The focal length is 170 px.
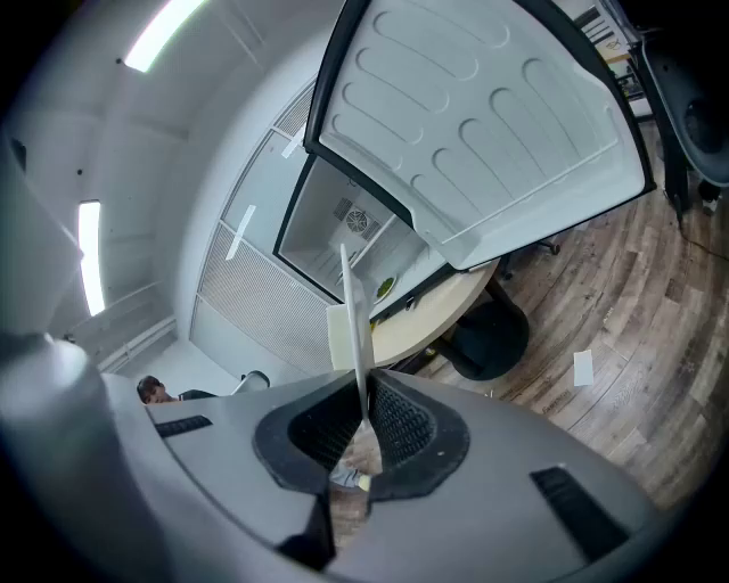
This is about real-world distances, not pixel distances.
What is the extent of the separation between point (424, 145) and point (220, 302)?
262.2 cm

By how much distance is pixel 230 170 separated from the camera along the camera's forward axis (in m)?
1.35

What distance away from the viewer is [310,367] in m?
2.09

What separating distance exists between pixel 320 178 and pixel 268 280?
162.3cm

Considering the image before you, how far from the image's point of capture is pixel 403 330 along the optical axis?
19.36 inches

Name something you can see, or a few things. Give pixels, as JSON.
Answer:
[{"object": "white plate", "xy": [354, 321]}]

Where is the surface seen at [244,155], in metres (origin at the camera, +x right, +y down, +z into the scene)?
(-1.275, -1.391, 1.302)

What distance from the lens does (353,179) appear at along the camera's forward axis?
0.31 metres

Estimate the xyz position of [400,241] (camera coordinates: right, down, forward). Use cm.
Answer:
(13.0, -17.8, 63.9)

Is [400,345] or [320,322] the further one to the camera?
[320,322]

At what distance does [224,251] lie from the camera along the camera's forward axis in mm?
1647

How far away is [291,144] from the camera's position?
50.73 inches

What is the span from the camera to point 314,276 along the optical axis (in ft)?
2.01

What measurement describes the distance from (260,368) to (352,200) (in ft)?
8.67

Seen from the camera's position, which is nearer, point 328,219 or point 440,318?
point 440,318

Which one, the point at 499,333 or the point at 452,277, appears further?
the point at 499,333

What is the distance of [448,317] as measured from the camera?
365 millimetres

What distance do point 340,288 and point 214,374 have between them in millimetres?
3245
